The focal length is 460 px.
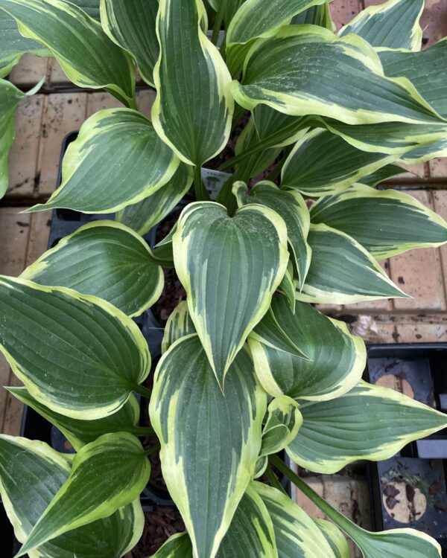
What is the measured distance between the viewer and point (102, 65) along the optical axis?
66 centimetres

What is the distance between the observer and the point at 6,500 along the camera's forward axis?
1.70 feet

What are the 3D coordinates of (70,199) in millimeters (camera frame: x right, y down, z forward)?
(-180, -94, 542)

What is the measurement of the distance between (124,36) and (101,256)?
1.02ft

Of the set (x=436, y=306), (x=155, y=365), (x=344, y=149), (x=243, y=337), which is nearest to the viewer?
(x=243, y=337)

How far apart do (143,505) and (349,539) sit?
40 centimetres

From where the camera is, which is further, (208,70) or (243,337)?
(208,70)

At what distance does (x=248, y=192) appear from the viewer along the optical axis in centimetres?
70

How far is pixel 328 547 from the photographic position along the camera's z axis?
0.56 meters

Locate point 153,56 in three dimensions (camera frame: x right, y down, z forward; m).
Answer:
(-0.10, -0.33, 0.69)

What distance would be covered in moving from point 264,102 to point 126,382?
0.37 meters

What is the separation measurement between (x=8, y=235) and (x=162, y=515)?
2.16 ft

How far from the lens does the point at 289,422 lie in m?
0.55

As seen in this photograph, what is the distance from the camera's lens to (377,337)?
37.0 inches

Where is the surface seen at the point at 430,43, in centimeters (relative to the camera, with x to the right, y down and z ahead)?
(48, -55, 108)

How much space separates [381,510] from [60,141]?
101 cm

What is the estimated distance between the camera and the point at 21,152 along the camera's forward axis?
1.05 m

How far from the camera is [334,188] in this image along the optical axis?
670mm

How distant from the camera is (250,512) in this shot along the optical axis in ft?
1.79

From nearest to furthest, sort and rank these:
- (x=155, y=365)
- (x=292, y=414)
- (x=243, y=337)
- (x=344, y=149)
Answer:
(x=243, y=337)
(x=292, y=414)
(x=344, y=149)
(x=155, y=365)

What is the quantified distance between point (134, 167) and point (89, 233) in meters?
0.11

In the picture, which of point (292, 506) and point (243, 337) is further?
point (292, 506)

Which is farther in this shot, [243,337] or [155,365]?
[155,365]
